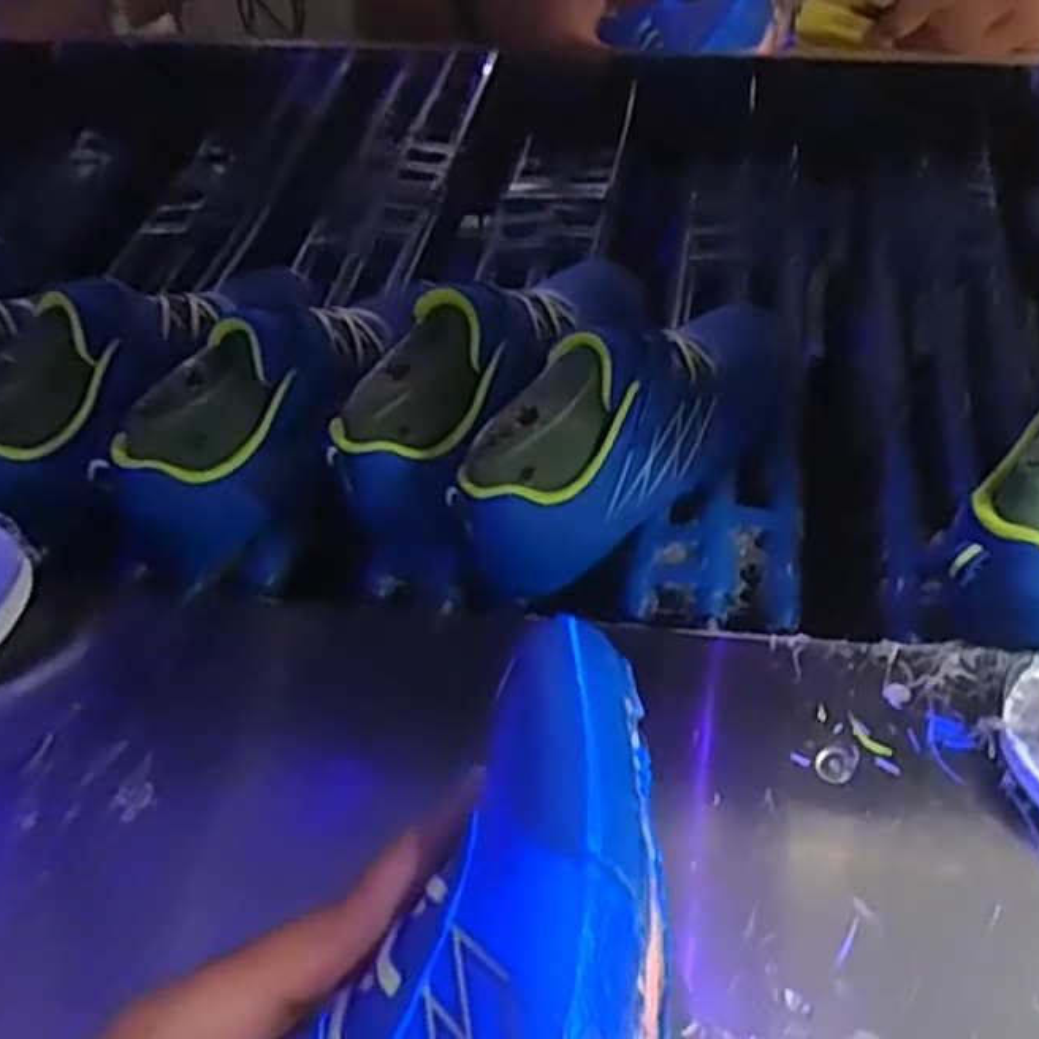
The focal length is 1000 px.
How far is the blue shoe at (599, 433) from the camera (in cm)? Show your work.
Edges: (469, 559), (776, 319)
True size parallel to the image plane ≈ 21.6 cm
Size in pixels = √((776 - 469)² + (559 - 319)²) = 390 px
Distance = focal length · true size / size in pixels = 1000 · 21.6 / 390 = 55.4 cm
